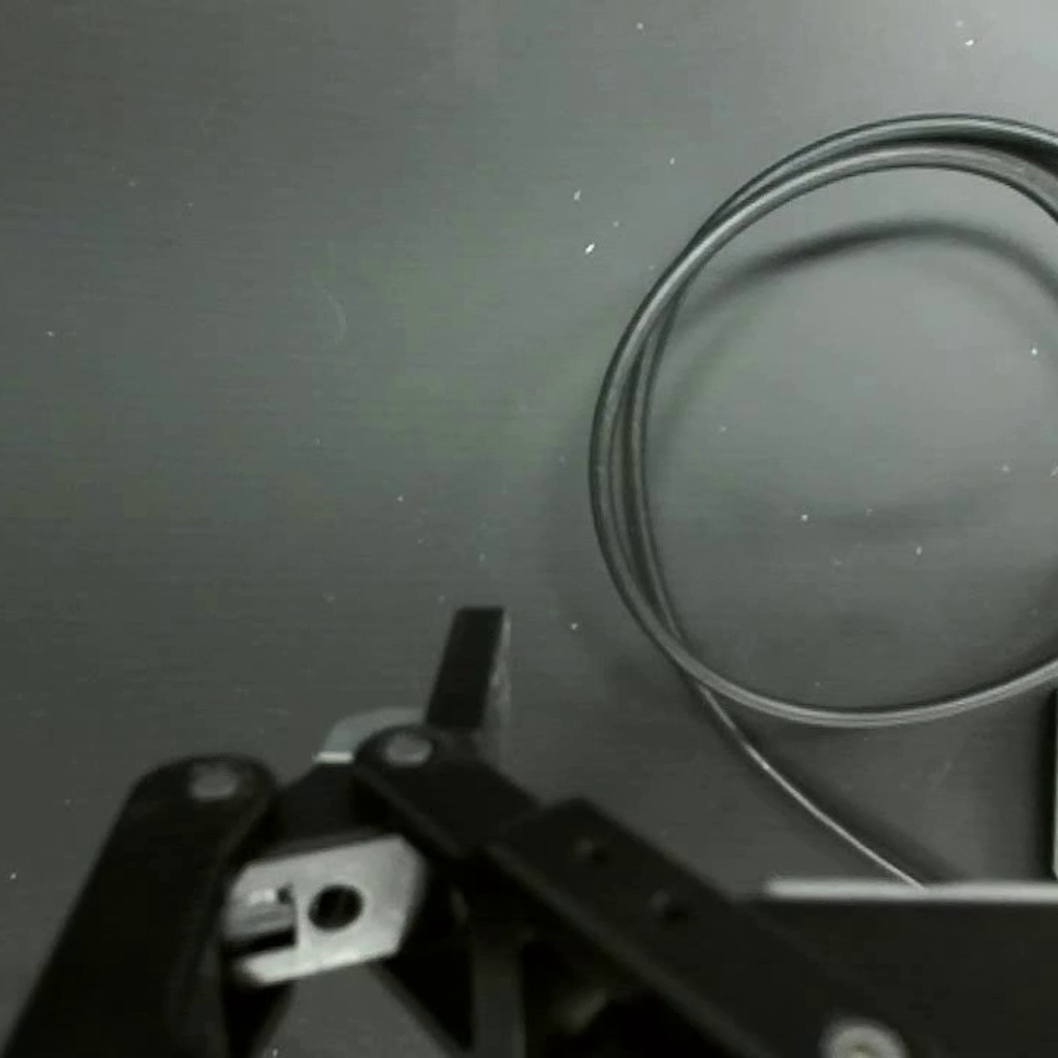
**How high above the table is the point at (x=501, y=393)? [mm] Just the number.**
0

